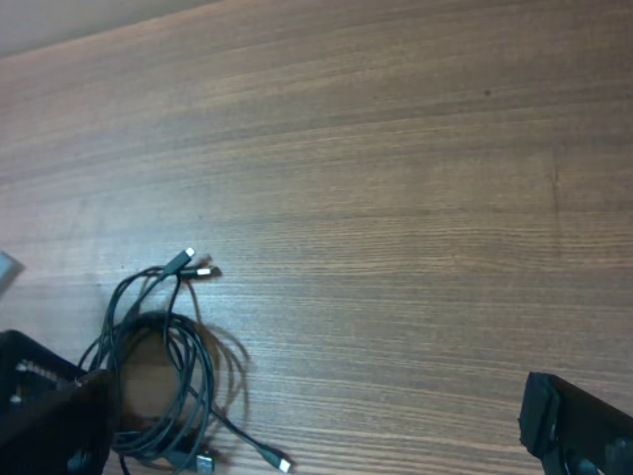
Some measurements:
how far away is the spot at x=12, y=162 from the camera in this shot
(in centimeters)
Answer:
56.0 cm
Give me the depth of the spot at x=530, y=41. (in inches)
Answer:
15.1 in
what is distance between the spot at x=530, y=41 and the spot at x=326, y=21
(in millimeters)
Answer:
217 mm
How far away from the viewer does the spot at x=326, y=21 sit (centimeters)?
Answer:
47.8 cm
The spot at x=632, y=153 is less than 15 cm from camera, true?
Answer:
no
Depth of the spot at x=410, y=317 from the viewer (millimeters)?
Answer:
322 mm
